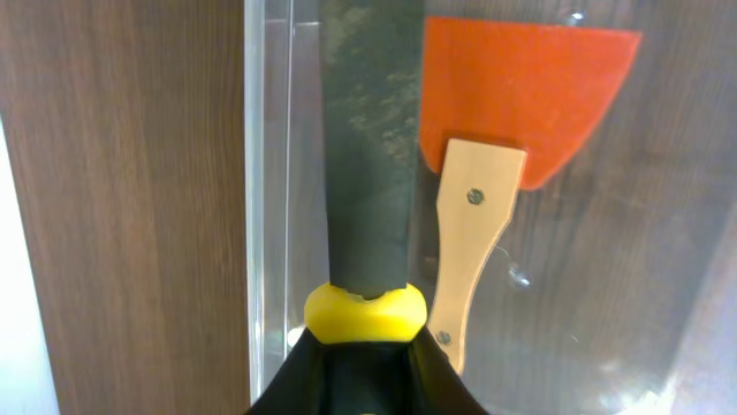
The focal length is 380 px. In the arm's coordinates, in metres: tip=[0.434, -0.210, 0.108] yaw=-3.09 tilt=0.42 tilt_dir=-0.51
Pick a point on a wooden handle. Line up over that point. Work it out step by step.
Wooden handle: at (481, 168)
Going straight down, the gripper lands at: (366, 340)
Error right in the picture ~ 0.018 m
Error up in the picture ~ 0.032 m
Picture right, in the arm's axes = (cos(yaw), sin(yaw)) = (cos(-3.09), sin(-3.09)) = (-0.999, -0.052)
Picture up, in the arm's axes = (-sin(yaw), cos(yaw)) = (0.052, -0.999)
Move = error right * picture right + error up * picture up = 0.018 * (-0.999, -0.052) + 0.032 * (0.052, -0.999) = (-0.016, -0.033) m
Goal = tip + move = (0.434, -0.210) + (-0.016, -0.033) = (0.418, -0.243) m
Length of the move = sqrt((-0.016)**2 + (-0.033)**2) = 0.037 m
Lined up already (within 0.02 m)? 0.037 >= 0.02, so no
